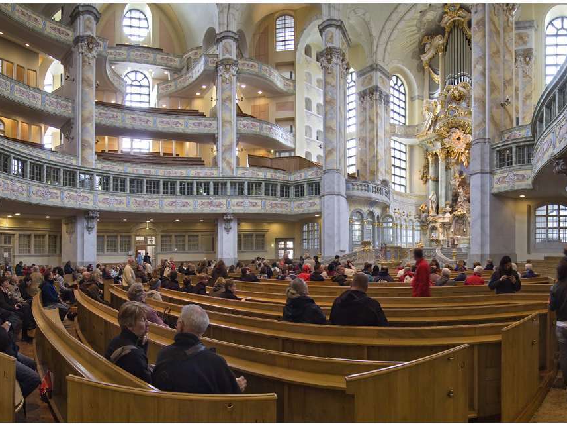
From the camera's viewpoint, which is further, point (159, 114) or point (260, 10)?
point (260, 10)

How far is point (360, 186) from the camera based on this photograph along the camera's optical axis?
88.8 ft

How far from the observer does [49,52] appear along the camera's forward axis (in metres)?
24.7

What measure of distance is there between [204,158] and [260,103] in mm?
6971

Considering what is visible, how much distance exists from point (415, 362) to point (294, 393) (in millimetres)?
1013

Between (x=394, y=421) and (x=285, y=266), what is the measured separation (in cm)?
1197

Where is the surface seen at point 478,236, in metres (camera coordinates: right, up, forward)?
(9.25, -1.10, 20.29)

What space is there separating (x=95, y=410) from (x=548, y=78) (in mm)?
32337

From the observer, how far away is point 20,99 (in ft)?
68.5

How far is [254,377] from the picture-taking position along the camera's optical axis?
353 cm

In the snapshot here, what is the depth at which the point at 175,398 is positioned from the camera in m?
2.26

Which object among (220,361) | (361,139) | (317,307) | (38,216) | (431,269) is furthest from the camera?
(361,139)

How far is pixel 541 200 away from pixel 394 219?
1205 centimetres

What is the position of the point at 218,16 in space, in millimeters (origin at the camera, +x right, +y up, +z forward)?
(-4482, 13349, 28198)

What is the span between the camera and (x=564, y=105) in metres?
13.0

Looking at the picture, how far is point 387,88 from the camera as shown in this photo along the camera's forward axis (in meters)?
33.0

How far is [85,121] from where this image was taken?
23.4 m

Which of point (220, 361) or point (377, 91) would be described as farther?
point (377, 91)

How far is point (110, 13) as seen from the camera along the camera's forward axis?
33.3 metres

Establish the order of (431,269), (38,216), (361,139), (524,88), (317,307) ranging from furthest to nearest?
(361,139) > (524,88) > (38,216) > (431,269) > (317,307)

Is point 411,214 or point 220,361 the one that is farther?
point 411,214

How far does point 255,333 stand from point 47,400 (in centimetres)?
219

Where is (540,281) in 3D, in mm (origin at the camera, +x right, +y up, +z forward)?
(6041, -1607, 10109)
